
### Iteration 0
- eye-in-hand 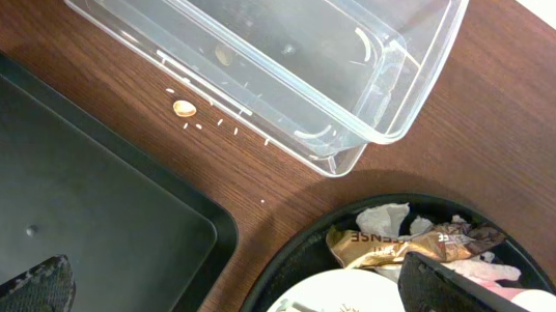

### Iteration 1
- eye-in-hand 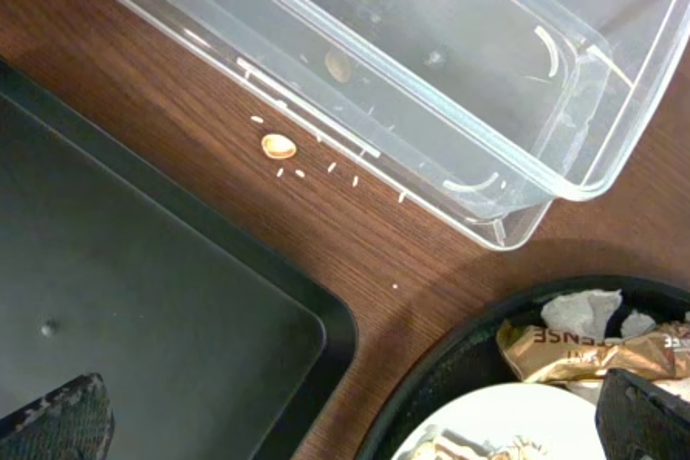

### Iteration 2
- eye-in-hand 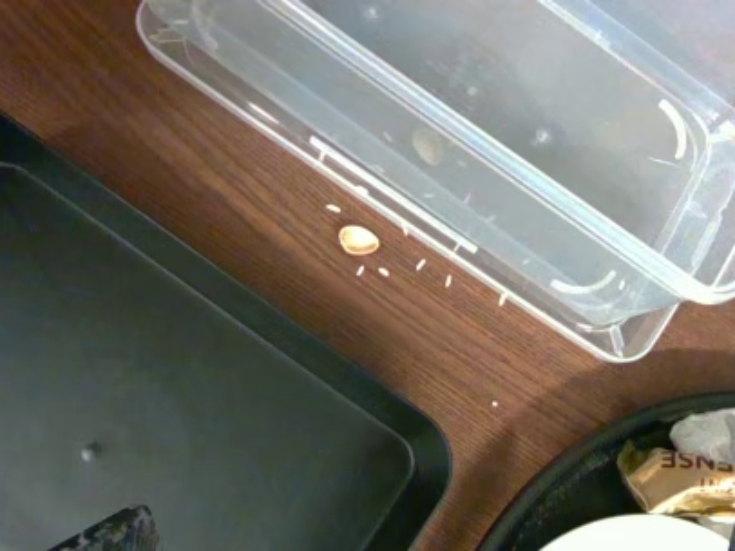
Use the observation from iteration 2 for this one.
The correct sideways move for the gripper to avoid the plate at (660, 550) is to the left.
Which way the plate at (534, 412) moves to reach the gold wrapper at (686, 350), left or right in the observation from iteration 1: right.
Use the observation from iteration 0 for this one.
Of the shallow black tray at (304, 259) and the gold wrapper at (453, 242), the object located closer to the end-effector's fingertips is the shallow black tray.
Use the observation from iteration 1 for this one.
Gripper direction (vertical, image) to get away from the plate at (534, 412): up.
